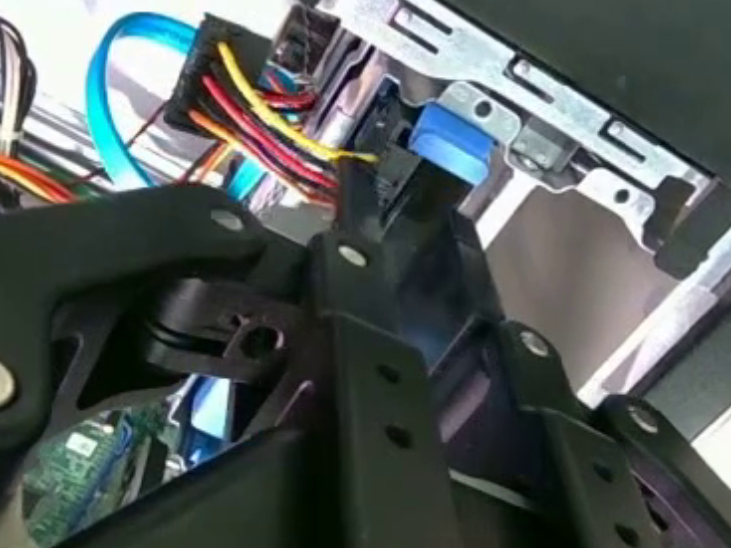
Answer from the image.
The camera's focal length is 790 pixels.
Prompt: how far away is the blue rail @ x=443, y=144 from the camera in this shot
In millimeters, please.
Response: about 155 millimeters

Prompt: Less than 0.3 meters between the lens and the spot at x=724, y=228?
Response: yep

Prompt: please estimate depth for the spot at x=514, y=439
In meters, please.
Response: about 0.107 meters

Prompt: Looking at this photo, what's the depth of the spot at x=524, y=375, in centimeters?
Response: about 11.6 centimeters

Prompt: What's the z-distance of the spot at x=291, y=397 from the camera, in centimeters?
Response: about 10.1 centimeters

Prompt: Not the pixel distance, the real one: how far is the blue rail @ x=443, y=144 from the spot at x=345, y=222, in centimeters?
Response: about 3.4 centimeters

